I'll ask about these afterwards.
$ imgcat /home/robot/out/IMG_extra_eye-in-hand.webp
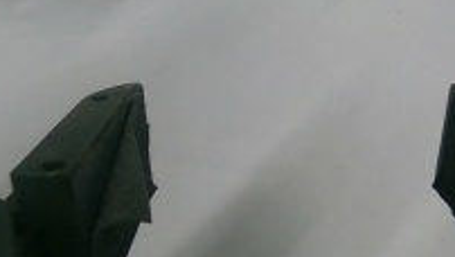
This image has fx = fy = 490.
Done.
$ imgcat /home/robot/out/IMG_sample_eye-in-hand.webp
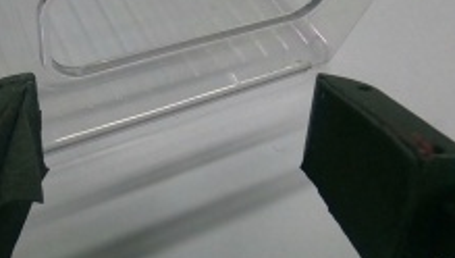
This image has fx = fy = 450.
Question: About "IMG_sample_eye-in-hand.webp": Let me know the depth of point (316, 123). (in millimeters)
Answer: 110 millimeters, roughly.

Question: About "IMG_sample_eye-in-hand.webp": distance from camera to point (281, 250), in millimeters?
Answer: Close to 148 millimeters.

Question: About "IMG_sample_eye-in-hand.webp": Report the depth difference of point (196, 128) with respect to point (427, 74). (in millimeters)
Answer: Looks like -48 millimeters.

